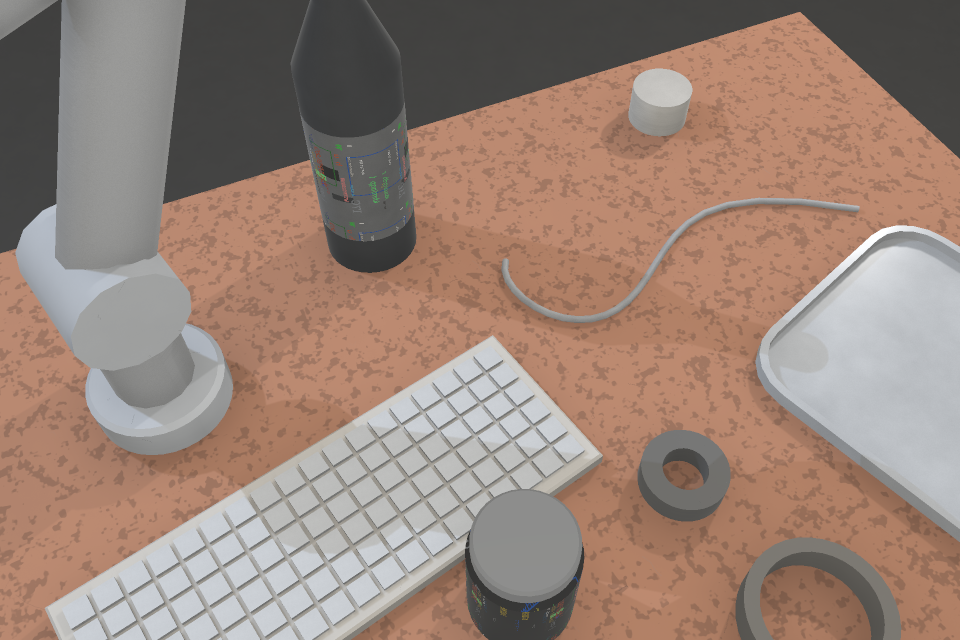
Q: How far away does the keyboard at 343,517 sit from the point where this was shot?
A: 606 millimetres.
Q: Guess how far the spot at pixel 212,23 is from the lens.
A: 2146 millimetres.
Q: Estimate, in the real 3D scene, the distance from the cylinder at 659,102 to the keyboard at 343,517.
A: 472 millimetres.
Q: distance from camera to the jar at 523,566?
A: 500 millimetres.
